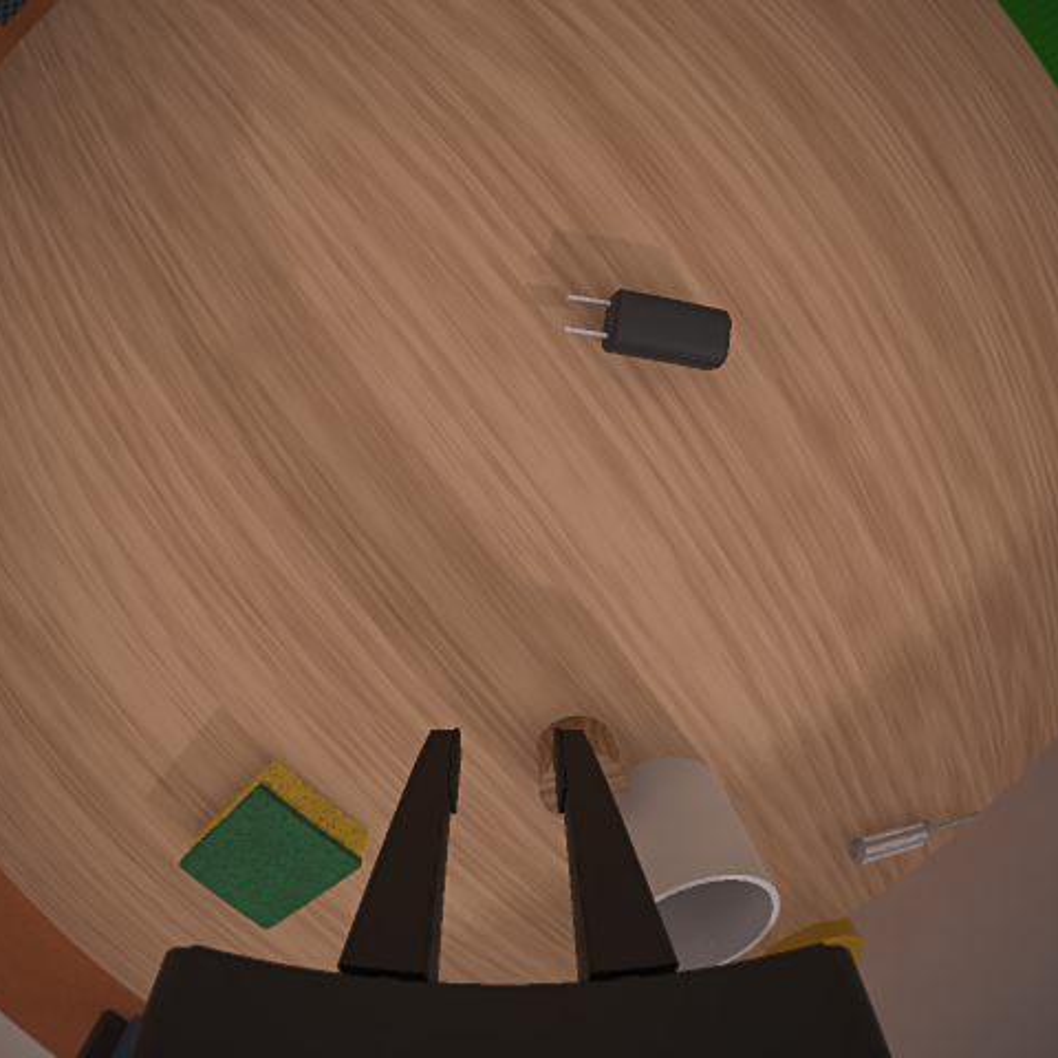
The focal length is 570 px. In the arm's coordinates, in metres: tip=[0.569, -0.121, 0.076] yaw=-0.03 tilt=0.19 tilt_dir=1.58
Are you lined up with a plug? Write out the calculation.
Plug: at (660, 329)
Where the gripper would land: (508, 595)
Error right in the picture ≈ 0.054 m
Error up in the picture ≈ 0.109 m
Picture right, in the arm's axes = (cos(yaw), sin(yaw)) = (cos(-0.03), sin(-0.03)) = (1.000, -0.030)
Picture up, in the arm's axes = (-sin(yaw), cos(yaw)) = (0.030, 1.000)
Move = error right × picture right + error up × picture up = 0.054 × (1.000, -0.030) + 0.109 × (0.030, 1.000) = (0.057, 0.107) m
Target = tip + move = (0.569, -0.121) + (0.057, 0.107) = (0.626, -0.014) m
Distance to move = √(0.057² + 0.107²) = 0.121 m
Lined up (within 0.02 m)? 0.121 ≥ 0.02, so no
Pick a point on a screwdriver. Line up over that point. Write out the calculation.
Screwdriver: at (898, 838)
Where the gripper would land: (508, 595)
Error right in the picture ≈ 0.244 m
Error up in the picture ≈ -0.165 m
Picture right, in the arm's axes = (cos(yaw), sin(yaw)) = (cos(-0.03), sin(-0.03)) = (1.000, -0.030)
Picture up, in the arm's axes = (-sin(yaw), cos(yaw)) = (0.030, 1.000)
Move = error right × picture right + error up × picture up = 0.244 × (1.000, -0.030) + (-0.165) × (0.030, 1.000) = (0.239, -0.172) m
Target = tip + move = (0.569, -0.121) + (0.239, -0.172) = (0.808, -0.293) m
Distance to move = √(0.239² + (-0.172)²) = 0.294 m
Lined up before moving (within 0.02 m)? 0.294 ≥ 0.02, so no
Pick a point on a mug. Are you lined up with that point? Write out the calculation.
Mug: at (691, 851)
Where the gripper would land: (508, 595)
Error right in the picture ≈ 0.073 m
Error up in the picture ≈ -0.087 m
Picture right, in the arm's axes = (cos(yaw), sin(yaw)) = (cos(-0.03), sin(-0.03)) = (1.000, -0.030)
Picture up, in the arm's axes = (-sin(yaw), cos(yaw)) = (0.030, 1.000)
Move = error right × picture right + error up × picture up = 0.073 × (1.000, -0.030) + (-0.087) × (0.030, 1.000) = (0.070, -0.089) m
Target = tip + move = (0.569, -0.121) + (0.070, -0.089) = (0.639, -0.210) m
Distance to move = √(0.070² + (-0.089)²) = 0.113 m
Lined up (within 0.02 m)? 0.113 ≥ 0.02, so no
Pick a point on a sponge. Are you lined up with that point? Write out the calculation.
Sponge: at (276, 847)
Where the gripper would land: (508, 595)
Error right in the picture ≈ -0.117 m
Error up in the picture ≈ -0.131 m
Picture right, in the arm's axes = (cos(yaw), sin(yaw)) = (cos(-0.03), sin(-0.03)) = (1.000, -0.030)
Picture up, in the arm's axes = (-sin(yaw), cos(yaw)) = (0.030, 1.000)
Move = error right × picture right + error up × picture up = -0.117 × (1.000, -0.030) + (-0.131) × (0.030, 1.000) = (-0.121, -0.127) m
Target = tip + move = (0.569, -0.121) + (-0.121, -0.127) = (0.448, -0.248) m
Distance to move = √((-0.121)² + (-0.127)²) = 0.175 m
Lined up (within 0.02 m)? 0.175 ≥ 0.02, so no
